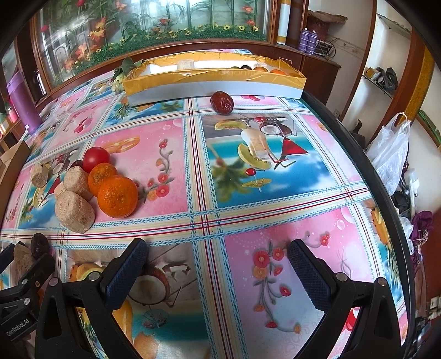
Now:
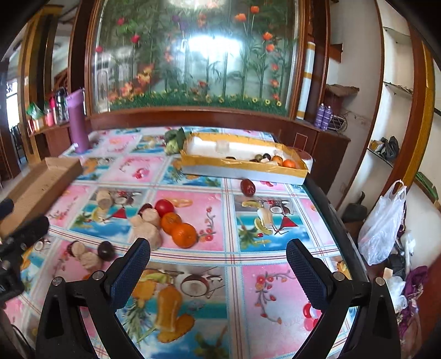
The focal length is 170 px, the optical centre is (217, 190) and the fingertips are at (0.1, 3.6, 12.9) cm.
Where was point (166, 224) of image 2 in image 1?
[93, 184]
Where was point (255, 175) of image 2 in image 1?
[232, 88]
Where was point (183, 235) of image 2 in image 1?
[112, 198]
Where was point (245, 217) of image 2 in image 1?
[222, 145]
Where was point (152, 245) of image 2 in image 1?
[80, 225]
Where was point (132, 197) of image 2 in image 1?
[68, 159]
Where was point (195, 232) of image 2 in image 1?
[136, 186]
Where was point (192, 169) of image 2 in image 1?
[141, 96]
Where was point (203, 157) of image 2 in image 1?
[151, 76]
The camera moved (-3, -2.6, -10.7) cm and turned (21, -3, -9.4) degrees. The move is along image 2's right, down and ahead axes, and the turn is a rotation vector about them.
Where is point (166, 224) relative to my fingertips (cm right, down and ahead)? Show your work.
In image 1: (93, 184)
Lens distortion: too large to triangulate
Depth ≈ 22.4 cm
Right of the camera ≈ -7.0 cm
Down from the camera ≈ 4.6 cm
From the fingertips = (right, down, depth) - fingertips = (-7.0, 4.6, 22.4) - (0.1, 3.6, 12.9) = (-7.1, 1.0, 9.5) cm
Would closing now pinch that exact spot? no
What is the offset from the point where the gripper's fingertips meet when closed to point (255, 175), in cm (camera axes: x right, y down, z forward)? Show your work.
In image 1: (232, 88)
Lens distortion: too large to triangulate
Depth ≈ 36.1 cm
Right of the camera ≈ 8.3 cm
Down from the camera ≈ -3.2 cm
From the fingertips = (right, down, depth) - fingertips = (8.3, -3.2, 36.1) - (0.1, 3.6, 12.9) = (8.2, -6.8, 23.2) cm
Would closing now pinch that exact spot? no
